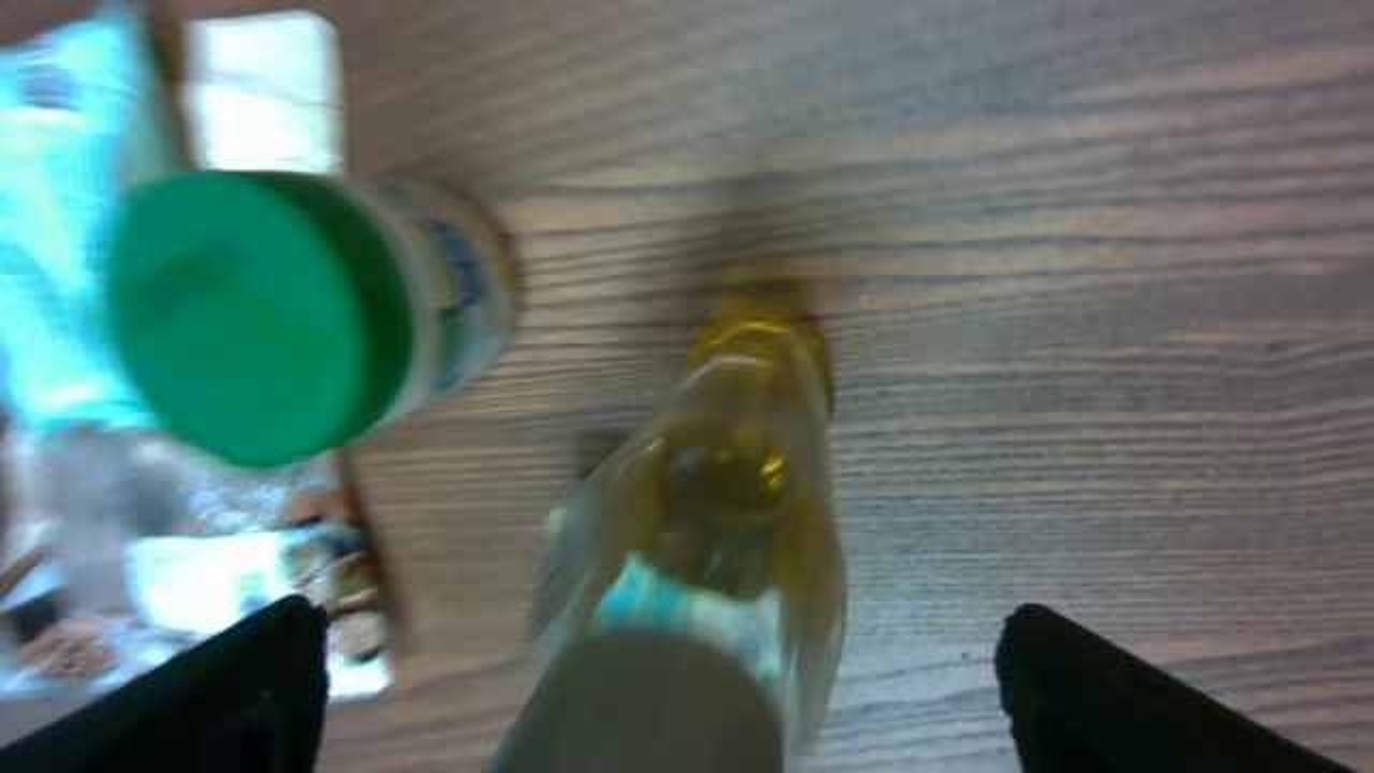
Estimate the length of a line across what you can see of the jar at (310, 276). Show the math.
True size ≈ 6.1 cm
Edges: (310, 177), (310, 454)
Apparent size = 454 - 177 = 277 px
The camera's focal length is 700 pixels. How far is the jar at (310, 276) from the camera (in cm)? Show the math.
Distance from the camera = focal length × true size / apparent size = 700 × 6.1 / 277 = 15.4 cm
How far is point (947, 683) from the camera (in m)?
0.23
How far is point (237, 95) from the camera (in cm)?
22.2
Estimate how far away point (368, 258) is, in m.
0.15
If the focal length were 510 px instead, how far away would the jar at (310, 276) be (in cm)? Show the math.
Distance from the camera = focal length × true size / apparent size = 510 × 6.1 / 277 = 11.2 cm
